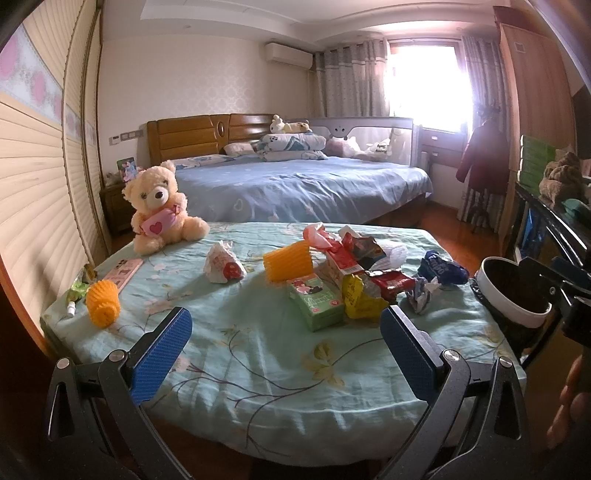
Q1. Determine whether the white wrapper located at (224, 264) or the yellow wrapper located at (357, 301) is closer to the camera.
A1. yellow wrapper

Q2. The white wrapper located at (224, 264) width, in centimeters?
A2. 6.3

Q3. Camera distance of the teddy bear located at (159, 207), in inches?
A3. 18.3

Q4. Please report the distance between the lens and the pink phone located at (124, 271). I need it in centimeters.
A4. 40.3

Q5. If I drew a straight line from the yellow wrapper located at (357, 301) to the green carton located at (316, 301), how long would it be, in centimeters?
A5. 5.5

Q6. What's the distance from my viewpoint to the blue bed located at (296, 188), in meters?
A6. 0.802

